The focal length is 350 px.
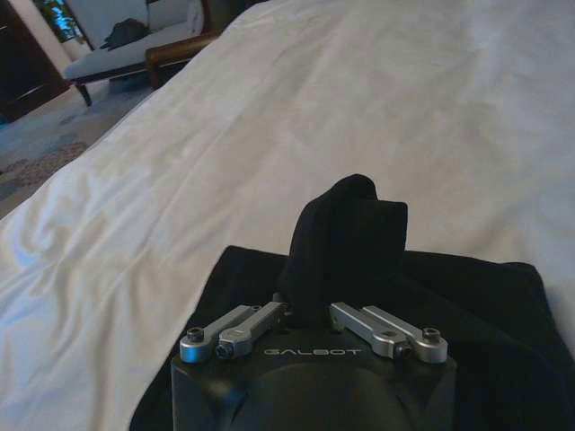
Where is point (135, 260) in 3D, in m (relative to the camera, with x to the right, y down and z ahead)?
(-0.171, 0.049, 0.405)

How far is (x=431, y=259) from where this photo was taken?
0.933ft

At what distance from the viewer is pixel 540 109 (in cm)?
38.8

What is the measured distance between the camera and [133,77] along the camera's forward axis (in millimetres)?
3764

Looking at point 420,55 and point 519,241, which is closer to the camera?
point 519,241

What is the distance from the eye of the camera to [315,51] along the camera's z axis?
2.474 feet

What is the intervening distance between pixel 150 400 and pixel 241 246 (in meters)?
0.171

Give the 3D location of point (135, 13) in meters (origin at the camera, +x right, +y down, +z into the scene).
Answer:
(-1.455, -2.016, 3.429)

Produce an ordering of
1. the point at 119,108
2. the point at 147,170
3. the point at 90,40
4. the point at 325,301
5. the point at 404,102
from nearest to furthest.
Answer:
the point at 325,301 < the point at 404,102 < the point at 147,170 < the point at 119,108 < the point at 90,40

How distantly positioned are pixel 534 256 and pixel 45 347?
0.451 meters

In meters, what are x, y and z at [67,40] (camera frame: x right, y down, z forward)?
(-2.882, -2.382, 4.666)

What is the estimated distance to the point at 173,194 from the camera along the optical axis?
1.566 ft

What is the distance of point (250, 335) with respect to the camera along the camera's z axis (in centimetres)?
14.0

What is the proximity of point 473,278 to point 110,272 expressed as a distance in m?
0.369

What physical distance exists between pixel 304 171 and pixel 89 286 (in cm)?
28.3

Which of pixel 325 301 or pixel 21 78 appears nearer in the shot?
pixel 325 301

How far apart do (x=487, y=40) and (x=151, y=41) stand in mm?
3069

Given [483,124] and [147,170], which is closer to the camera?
[483,124]

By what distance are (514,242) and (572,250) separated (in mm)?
38

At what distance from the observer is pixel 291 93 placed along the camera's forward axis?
2.057 feet

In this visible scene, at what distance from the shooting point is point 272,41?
883 mm

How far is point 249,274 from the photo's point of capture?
327 millimetres

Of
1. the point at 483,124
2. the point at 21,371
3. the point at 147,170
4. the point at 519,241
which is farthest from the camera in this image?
the point at 147,170
